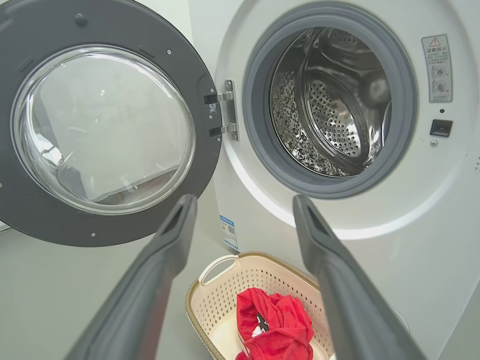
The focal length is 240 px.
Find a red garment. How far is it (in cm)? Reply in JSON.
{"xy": [281, 343], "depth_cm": 40.9}
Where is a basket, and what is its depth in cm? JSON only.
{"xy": [256, 270], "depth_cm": 59.4}
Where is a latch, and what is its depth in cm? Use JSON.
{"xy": [225, 98], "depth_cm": 53.3}
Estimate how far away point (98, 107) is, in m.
0.38
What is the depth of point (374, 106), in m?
0.63
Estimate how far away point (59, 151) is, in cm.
37.1
